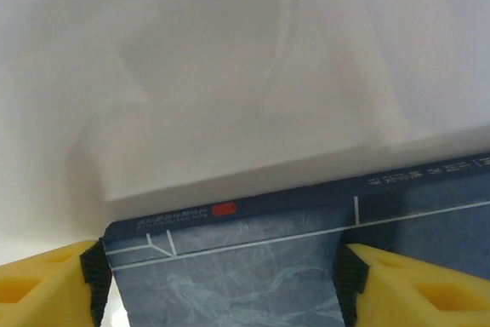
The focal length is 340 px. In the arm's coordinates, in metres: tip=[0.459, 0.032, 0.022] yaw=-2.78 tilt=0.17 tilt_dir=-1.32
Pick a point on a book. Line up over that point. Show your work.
Book: pixel (272, 226)
Where the gripper would land: (224, 259)
Gap right in the image ≈ 0.012 m
Gap up in the image ≈ 0.012 m
Image right, in the arm's axes = (cos(yaw), sin(yaw)) = (cos(-2.78), sin(-2.78)) = (-0.935, -0.354)
Image up, in the arm's axes = (-sin(yaw), cos(yaw)) = (0.354, -0.935)
Move = gap right × image right + gap up × image up = 0.012 × (-0.935, -0.354) + 0.012 × (0.354, -0.935) = (-0.007, -0.015) m
Goal = tip + move = (0.459, 0.032) + (-0.007, -0.015) = (0.452, 0.017) m
Distance to move = √((-0.007)² + (-0.015)²) = 0.017 m
Lined up before the move (within 0.02 m)? 0.017 < 0.02, so yes
